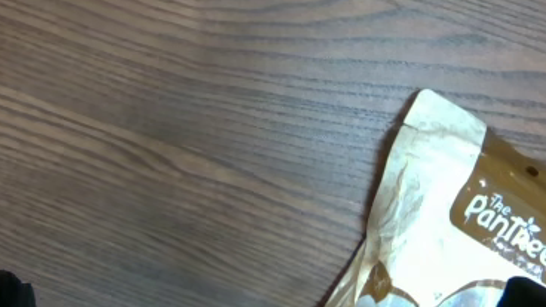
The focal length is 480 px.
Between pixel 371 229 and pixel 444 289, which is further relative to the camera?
pixel 371 229

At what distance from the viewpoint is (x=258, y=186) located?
289 mm

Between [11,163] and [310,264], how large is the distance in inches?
7.48

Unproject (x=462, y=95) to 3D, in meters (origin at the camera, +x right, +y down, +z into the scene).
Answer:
(0.113, -0.035, 0.290)

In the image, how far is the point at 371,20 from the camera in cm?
28.6

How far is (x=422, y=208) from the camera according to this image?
0.859 ft

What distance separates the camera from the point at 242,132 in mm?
287

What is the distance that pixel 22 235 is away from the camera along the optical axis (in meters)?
0.287

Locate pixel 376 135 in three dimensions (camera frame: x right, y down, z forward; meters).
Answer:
(0.061, -0.011, 0.289)

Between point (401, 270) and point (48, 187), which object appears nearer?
point (401, 270)

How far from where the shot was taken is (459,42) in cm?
28.8

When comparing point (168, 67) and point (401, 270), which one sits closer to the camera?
point (401, 270)

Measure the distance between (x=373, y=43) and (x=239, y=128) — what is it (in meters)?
0.094

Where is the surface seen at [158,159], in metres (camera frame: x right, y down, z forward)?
(-0.069, 0.003, 0.287)

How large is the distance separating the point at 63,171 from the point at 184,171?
73 millimetres

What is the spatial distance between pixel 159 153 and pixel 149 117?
0.022 metres

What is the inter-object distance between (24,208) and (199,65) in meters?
0.136

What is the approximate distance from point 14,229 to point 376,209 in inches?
8.54

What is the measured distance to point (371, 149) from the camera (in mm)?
290

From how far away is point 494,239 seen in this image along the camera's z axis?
267 millimetres

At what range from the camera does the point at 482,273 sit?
10.54 inches
